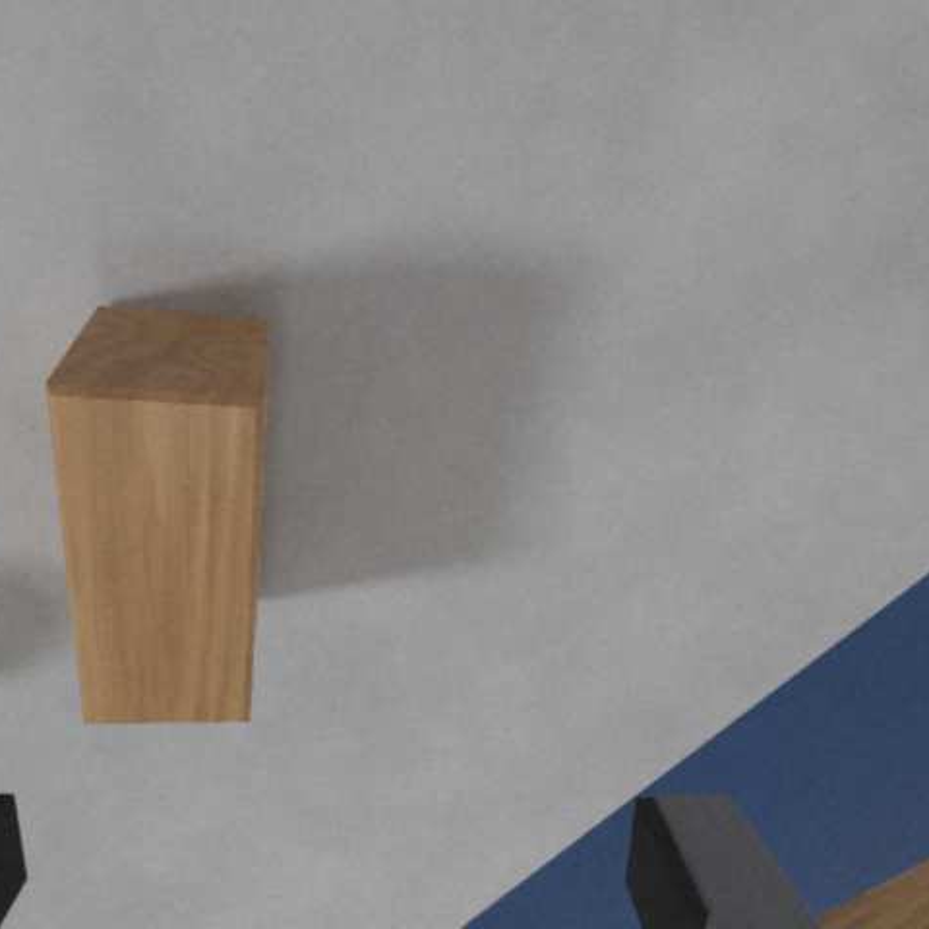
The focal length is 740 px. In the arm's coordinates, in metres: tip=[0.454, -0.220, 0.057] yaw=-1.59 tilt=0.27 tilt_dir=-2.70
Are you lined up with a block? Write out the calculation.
Block: at (161, 509)
Where the gripper would land: (308, 384)
Gap right in the picture ≈ -0.028 m
Gap up in the picture ≈ -0.005 m
Picture right, in the arm's axes = (cos(yaw), sin(yaw)) = (cos(-1.59), sin(-1.59)) = (-0.019, -1.000)
Picture up, in the arm's axes = (-sin(yaw), cos(yaw)) = (1.000, -0.019)
Move = gap right × picture right + gap up × picture up = -0.028 × (-0.019, -1.000) + (-0.005) × (1.000, -0.019) = (-0.004, 0.028) m
New position = tip + move = (0.454, -0.220) + (-0.004, 0.028) = (0.450, -0.192) m
Length of the move = √((-0.004)² + 0.028²) = 0.028 m
Lined up (within 0.02 m)? 0.028 ≥ 0.02, so no
